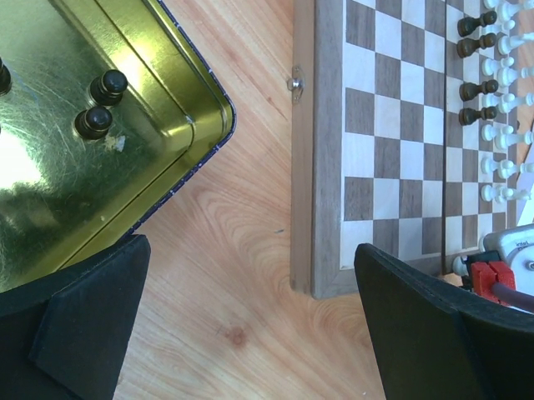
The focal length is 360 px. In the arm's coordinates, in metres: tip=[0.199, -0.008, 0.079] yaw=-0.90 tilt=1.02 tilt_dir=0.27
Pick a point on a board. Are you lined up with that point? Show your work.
Board: at (379, 182)
Where the gripper would land if lowered vertically: (181, 237)
Gap right in the picture ≈ 0.144 m
Gap up in the picture ≈ 0.039 m
Picture right, in the arm's axes = (cos(yaw), sin(yaw)) = (cos(-0.90), sin(-0.90)) = (0.622, -0.783)
Picture up, in the arm's axes = (-sin(yaw), cos(yaw)) = (0.783, 0.622)
Move = gap right × picture right + gap up × picture up = 0.144 × (0.622, -0.783) + 0.039 × (0.783, 0.622) = (0.120, -0.088) m
New position = tip + move = (0.199, -0.008) + (0.120, -0.088) = (0.319, -0.096) m
Length of the move = √(0.120² + (-0.088)²) = 0.149 m
Lined up (within 0.02 m)? 0.149 ≥ 0.02, so no
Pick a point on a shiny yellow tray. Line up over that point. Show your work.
Shiny yellow tray: at (62, 191)
Where the gripper would land if lowered vertically: (181, 237)
Gap right in the picture ≈ -0.064 m
Gap up in the picture ≈ 0.024 m
Picture right, in the arm's axes = (cos(yaw), sin(yaw)) = (cos(-0.90), sin(-0.90)) = (0.622, -0.783)
Picture up, in the arm's axes = (-sin(yaw), cos(yaw)) = (0.783, 0.622)
Move = gap right × picture right + gap up × picture up = -0.064 × (0.622, -0.783) + 0.024 × (0.783, 0.622) = (-0.021, 0.065) m
New position = tip + move = (0.199, -0.008) + (-0.021, 0.065) = (0.178, 0.057) m
Length of the move = √((-0.021)² + 0.065²) = 0.068 m
Lined up before the move (within 0.02 m)? 0.068 ≥ 0.02, so no
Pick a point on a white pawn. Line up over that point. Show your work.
White pawn: at (509, 42)
Where the gripper would land if lowered vertically: (181, 237)
Gap right in the picture ≈ 0.318 m
Gap up in the picture ≈ 0.190 m
Picture right, in the arm's axes = (cos(yaw), sin(yaw)) = (cos(-0.90), sin(-0.90)) = (0.622, -0.783)
Picture up, in the arm's axes = (-sin(yaw), cos(yaw)) = (0.783, 0.622)
Move = gap right × picture right + gap up × picture up = 0.318 × (0.622, -0.783) + 0.190 × (0.783, 0.622) = (0.347, -0.131) m
New position = tip + move = (0.199, -0.008) + (0.347, -0.131) = (0.546, -0.139) m
Length of the move = √(0.347² + (-0.131)²) = 0.371 m
Lined up before the move (within 0.02 m)? 0.371 ≥ 0.02, so no
